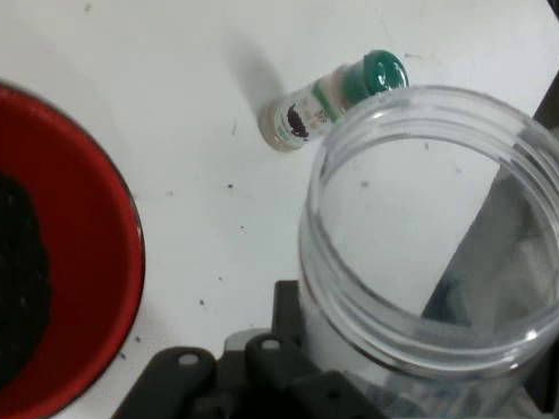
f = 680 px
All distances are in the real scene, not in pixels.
**Question:** Next, the distance between pixel x=433, y=353 and pixel x=289, y=112.
**Answer:** roughly 0.322 m

**Question:** Give an estimate of the distance between the red bowl near x=117, y=304 and pixel x=62, y=350.
**Answer:** roughly 0.033 m

**Question:** Need to know how much deeper pixel x=491, y=94 is than pixel x=433, y=353.
**Answer:** roughly 0.519 m

**Question:** does pixel x=62, y=350 sit further than 0.2 m away from the lens
Return a boolean.
**Answer:** true

**Question:** Compared with the red bowl near x=117, y=304, is pixel x=291, y=10 closer to the camera? Return a boolean.
**Answer:** false

